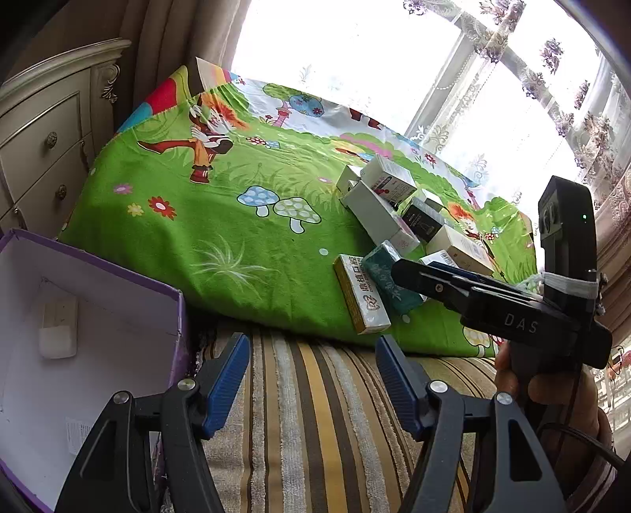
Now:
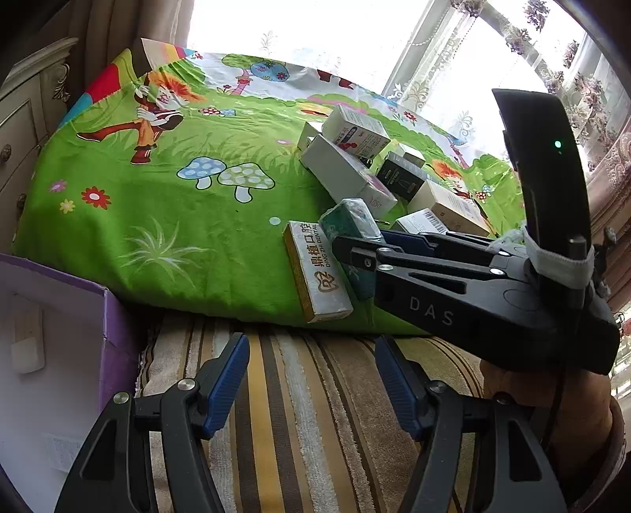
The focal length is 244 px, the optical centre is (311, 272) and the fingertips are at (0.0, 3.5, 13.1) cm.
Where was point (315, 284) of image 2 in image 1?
[364, 304]
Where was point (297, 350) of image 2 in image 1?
[342, 358]
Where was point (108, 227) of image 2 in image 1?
[177, 236]
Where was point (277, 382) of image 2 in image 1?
[331, 383]
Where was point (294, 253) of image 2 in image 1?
[345, 280]
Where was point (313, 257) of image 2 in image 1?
[361, 283]
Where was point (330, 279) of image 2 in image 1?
[374, 301]
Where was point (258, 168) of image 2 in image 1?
[306, 203]
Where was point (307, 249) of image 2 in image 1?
[355, 278]
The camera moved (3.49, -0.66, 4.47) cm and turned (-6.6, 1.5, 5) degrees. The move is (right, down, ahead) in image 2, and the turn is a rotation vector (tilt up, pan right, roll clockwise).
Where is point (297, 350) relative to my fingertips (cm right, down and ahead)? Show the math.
Same point in image 1: (342, 358)
Lens distortion: too large to triangulate
Depth by eye ≈ 15.7 cm
Right of the camera ≈ -0.9 cm
Down from the camera ≈ 5.2 cm
Offset = (right, down, depth) − fingertips = (-0.9, 5.2, 15.7) − (0.0, 3.5, 13.1) = (-0.9, 1.7, 2.6) cm
Between the fingers? no
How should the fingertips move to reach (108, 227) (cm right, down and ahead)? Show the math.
Same point in image 1: (177, 236)
Lens distortion: too large to triangulate
Depth by eye ≈ 14.4 cm
Right of the camera ≈ -16.5 cm
Down from the camera ≈ -3.7 cm
Offset = (right, down, depth) − fingertips = (-16.5, -3.7, 14.4) − (0.0, 3.5, 13.1) = (-16.5, -7.2, 1.3) cm
Between the fingers? no
